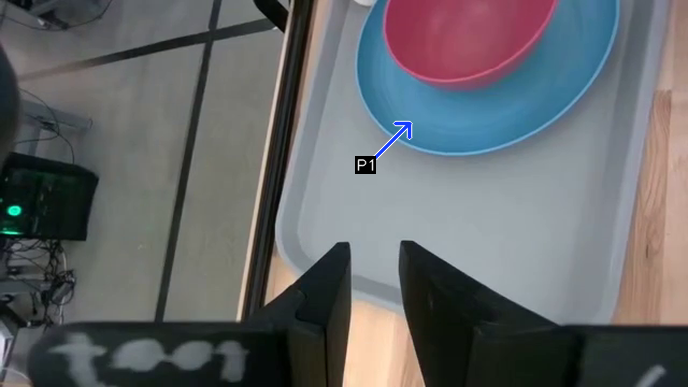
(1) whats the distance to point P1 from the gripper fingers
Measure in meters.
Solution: approx 0.309 meters
